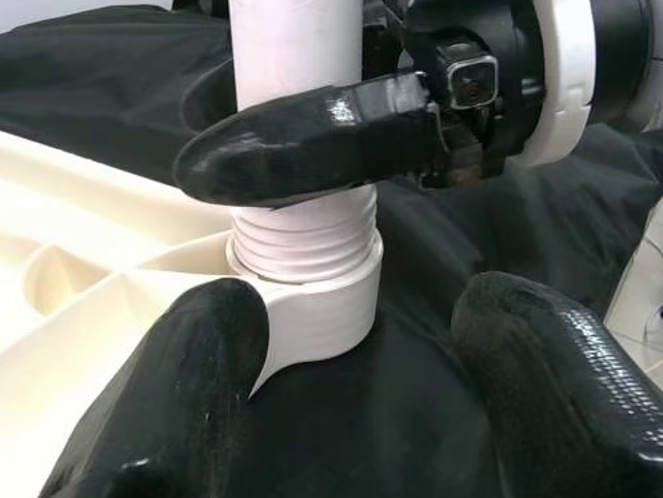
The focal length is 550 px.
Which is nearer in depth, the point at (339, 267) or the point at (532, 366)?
The point at (532, 366).

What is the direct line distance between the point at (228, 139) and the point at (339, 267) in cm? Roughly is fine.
About 7 centimetres.

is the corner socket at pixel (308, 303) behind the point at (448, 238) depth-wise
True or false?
False.

